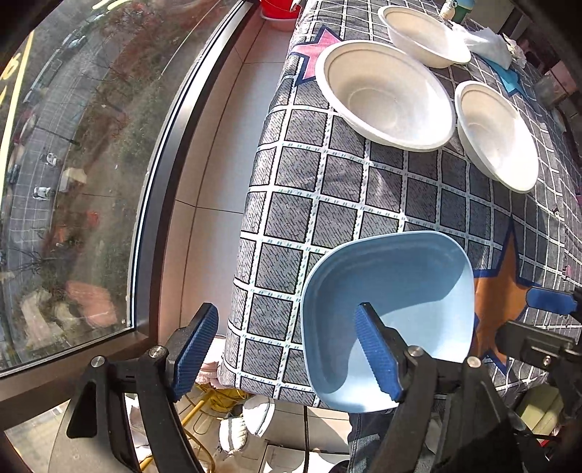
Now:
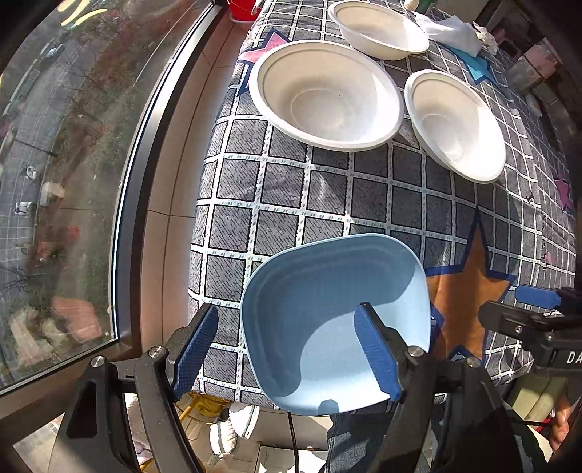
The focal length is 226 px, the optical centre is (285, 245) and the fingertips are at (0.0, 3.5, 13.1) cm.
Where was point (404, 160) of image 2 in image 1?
[450, 165]
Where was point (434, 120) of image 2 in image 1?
[475, 129]
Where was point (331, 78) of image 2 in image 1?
[386, 79]
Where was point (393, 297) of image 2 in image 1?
[440, 296]
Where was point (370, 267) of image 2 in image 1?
[423, 264]
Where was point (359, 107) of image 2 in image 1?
[412, 111]
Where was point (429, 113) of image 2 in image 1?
[471, 122]
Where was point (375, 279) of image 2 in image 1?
[427, 276]
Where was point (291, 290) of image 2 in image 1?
[348, 284]
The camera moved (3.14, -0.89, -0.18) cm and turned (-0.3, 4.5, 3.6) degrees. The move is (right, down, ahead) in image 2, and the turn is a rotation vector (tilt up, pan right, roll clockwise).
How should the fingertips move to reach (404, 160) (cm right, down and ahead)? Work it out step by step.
In image 1: (450, 165)
Lens distortion: too large to triangulate
Depth ≈ 17.3 cm
Right of the camera ≈ 10.7 cm
Down from the camera ≈ -7.6 cm
Offset = (right, down, depth) - fingertips = (10.7, -7.6, 17.3) - (0.0, 3.5, 13.1) = (10.7, -11.1, 4.2) cm
Would the fingertips close on that exact spot? no
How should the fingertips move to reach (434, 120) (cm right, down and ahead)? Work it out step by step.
In image 1: (475, 129)
Lens distortion: too large to triangulate
Depth ≈ 16.5 cm
Right of the camera ≈ 15.0 cm
Down from the camera ≈ -12.6 cm
Offset = (right, down, depth) - fingertips = (15.0, -12.6, 16.5) - (0.0, 3.5, 13.1) = (15.0, -16.1, 3.4) cm
Would the fingertips close on that exact spot? no
